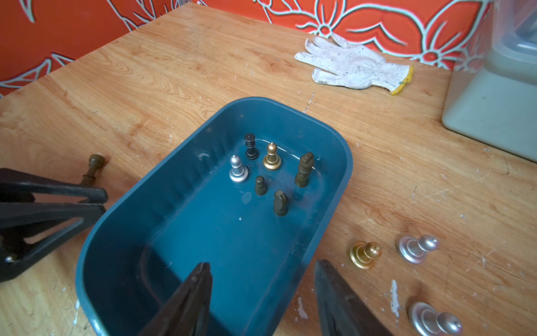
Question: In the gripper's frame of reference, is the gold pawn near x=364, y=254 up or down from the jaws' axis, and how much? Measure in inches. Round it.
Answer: down 3 in

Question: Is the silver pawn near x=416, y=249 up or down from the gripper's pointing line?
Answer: down

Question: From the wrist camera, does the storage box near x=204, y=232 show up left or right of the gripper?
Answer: left

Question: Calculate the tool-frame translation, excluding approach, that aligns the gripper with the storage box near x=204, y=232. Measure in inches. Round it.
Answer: left 3 in, down 3 in

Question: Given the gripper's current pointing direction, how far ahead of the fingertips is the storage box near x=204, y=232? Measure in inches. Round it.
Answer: 4 in

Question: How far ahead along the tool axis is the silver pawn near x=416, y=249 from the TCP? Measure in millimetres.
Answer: 70 mm

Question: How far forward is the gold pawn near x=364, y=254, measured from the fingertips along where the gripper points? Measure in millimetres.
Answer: 66 mm

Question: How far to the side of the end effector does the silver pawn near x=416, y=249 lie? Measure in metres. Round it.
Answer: right 0.15 m

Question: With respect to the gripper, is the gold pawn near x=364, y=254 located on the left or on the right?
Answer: right

